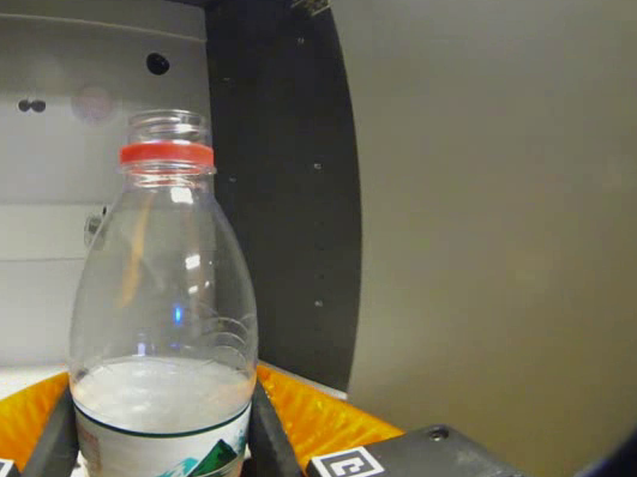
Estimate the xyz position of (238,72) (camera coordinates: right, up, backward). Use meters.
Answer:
(-0.096, 0.257, -0.473)

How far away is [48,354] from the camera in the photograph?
39.1 centimetres

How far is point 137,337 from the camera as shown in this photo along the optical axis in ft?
0.297

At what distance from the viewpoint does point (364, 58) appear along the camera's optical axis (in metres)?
0.329

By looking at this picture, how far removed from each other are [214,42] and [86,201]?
340mm

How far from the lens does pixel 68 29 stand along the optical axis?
0.361 m

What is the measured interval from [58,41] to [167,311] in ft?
1.651

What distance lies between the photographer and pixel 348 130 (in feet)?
1.189

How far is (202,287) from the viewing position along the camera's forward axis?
3.89 inches

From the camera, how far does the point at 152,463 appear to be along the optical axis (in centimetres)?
9.0

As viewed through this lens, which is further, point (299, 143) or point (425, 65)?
point (299, 143)

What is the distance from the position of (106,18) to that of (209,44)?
171 mm

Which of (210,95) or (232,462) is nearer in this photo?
(232,462)

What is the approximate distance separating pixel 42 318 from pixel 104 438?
408 mm

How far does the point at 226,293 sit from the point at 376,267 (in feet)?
0.872

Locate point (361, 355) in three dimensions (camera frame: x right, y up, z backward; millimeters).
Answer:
(51, -129, -370)

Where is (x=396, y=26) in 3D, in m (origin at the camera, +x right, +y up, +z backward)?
(0.090, 0.202, -0.296)

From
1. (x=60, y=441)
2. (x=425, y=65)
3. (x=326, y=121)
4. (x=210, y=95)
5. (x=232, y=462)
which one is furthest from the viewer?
(x=210, y=95)

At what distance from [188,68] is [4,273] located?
43.0 centimetres

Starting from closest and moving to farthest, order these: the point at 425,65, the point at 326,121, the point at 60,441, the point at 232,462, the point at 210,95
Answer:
the point at 60,441 → the point at 232,462 → the point at 425,65 → the point at 326,121 → the point at 210,95

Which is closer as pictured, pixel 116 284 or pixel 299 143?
pixel 116 284

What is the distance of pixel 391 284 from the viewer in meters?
0.347

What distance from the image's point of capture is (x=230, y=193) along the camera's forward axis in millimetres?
522
